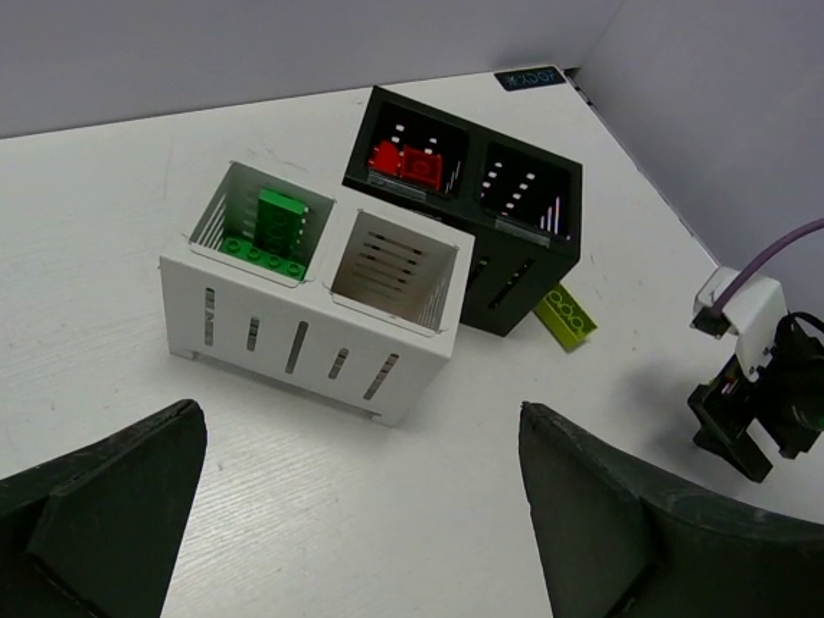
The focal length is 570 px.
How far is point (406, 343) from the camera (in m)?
0.355
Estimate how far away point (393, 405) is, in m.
0.431
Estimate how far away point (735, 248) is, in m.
0.696
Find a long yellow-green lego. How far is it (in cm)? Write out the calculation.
Position in the image: (566, 317)
Endpoints: (549, 330), (579, 305)
Size in pixels = √((579 − 549)² + (330 − 305)²) = 39 px
Physical size ≈ 4.0 cm
Depth = focal length × physical size / size in pixels = 570 × 4.0 / 39 = 58.5 cm
